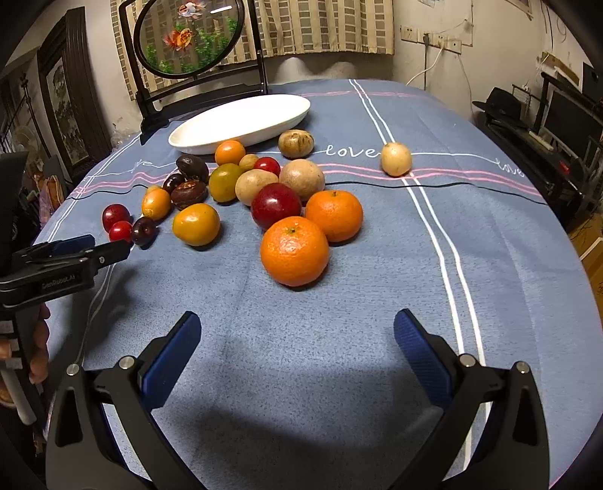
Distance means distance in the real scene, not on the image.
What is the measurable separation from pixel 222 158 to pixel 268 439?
280mm

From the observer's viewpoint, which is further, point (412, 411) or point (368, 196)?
point (368, 196)

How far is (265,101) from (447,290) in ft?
1.54

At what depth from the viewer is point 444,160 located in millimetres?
231

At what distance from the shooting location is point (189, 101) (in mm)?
470

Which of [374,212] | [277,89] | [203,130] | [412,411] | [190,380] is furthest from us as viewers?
[277,89]

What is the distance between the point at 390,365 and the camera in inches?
4.43

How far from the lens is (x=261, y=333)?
0.14 m

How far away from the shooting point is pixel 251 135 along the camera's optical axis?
0.892 ft

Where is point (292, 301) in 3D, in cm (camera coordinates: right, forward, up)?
(-0.4, 14.9, -3.6)

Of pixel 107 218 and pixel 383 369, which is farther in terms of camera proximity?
pixel 107 218

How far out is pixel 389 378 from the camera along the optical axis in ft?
0.35

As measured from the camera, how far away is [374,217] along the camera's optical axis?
191 millimetres

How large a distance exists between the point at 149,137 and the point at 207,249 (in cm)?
52.3

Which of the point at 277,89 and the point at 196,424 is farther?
the point at 277,89

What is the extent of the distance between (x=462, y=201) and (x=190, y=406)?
0.28 meters

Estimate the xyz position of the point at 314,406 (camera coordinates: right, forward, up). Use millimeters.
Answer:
(8, 104, -87)

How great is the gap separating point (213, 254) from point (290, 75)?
44.57 inches

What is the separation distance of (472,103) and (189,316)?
1.37 metres

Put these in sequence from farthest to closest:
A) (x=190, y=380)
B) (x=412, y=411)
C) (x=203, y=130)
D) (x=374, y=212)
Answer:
1. (x=203, y=130)
2. (x=374, y=212)
3. (x=190, y=380)
4. (x=412, y=411)

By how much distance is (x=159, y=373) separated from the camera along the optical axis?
63 millimetres

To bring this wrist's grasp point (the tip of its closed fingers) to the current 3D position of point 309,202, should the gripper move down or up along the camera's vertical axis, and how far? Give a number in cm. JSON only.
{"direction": "up", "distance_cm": 6.9}

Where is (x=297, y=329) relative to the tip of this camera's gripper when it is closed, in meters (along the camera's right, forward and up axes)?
(-0.002, 0.006, -0.014)

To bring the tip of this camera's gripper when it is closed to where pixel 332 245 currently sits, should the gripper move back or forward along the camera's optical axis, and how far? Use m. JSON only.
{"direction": "forward", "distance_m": 0.047}

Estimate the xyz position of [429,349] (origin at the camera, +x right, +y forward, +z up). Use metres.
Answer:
(0.049, 0.071, -0.039)

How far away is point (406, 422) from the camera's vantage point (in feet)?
0.29

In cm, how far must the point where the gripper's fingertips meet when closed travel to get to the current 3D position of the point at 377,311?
4.9
